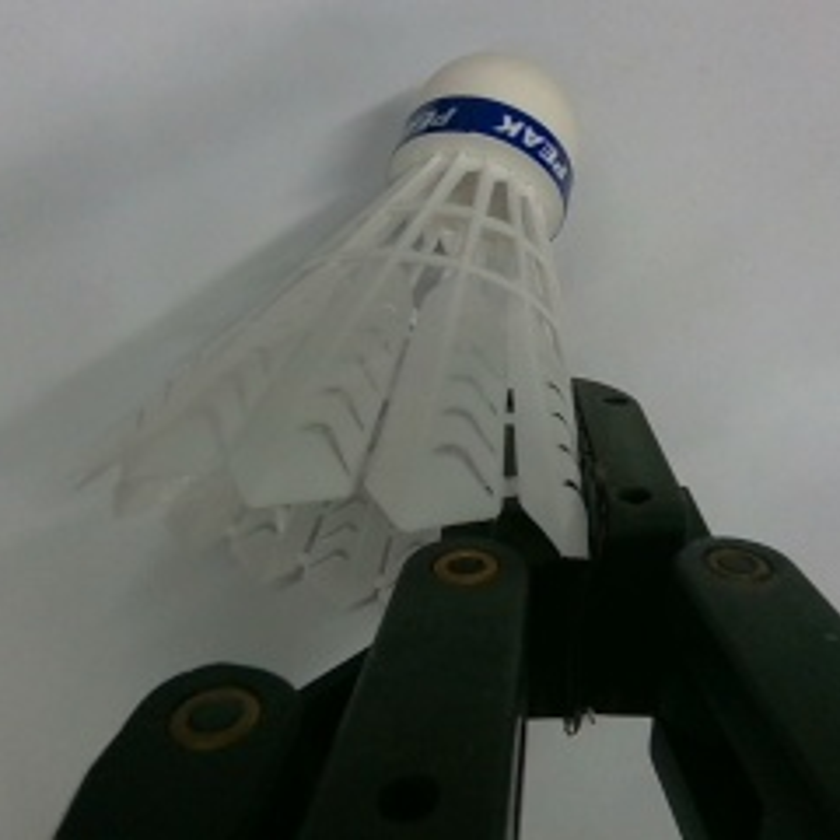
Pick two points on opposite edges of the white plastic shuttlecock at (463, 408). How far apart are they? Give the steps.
Real size ≈ 4.5 cm
Edge pixels: (302, 267), (583, 514)
Size in pixels = √((583 - 302)² + (514 - 267)²) = 374 px
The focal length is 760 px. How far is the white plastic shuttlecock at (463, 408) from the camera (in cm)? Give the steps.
Depth = focal length × real size / size in pixels = 760 × 4.5 / 374 = 9.1 cm
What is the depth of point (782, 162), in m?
0.135
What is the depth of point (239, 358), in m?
0.090
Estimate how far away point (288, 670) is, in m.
0.112
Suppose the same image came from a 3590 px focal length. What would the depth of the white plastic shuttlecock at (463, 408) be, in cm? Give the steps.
Depth = focal length × real size / size in pixels = 3590 × 4.5 / 374 = 43.2 cm
